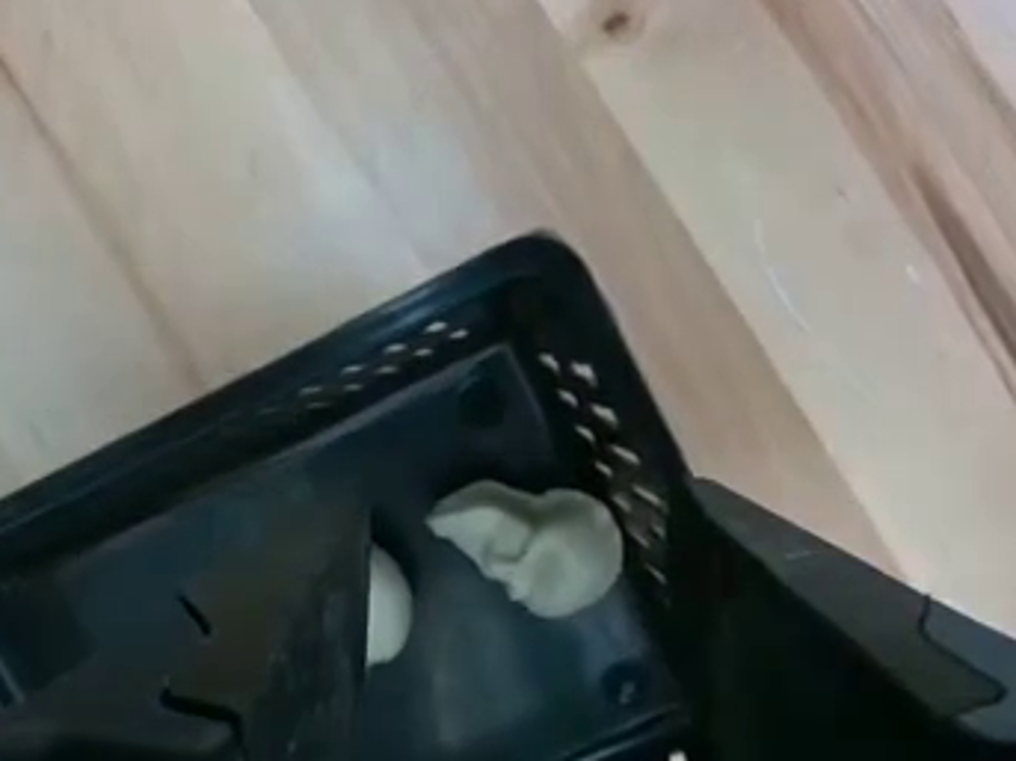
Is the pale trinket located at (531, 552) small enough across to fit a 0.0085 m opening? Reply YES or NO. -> NO
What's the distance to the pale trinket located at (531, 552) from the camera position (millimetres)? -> 169
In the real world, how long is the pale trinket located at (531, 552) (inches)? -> 1.2
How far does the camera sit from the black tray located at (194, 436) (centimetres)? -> 13.2
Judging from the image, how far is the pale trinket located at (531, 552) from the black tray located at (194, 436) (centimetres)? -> 6.6
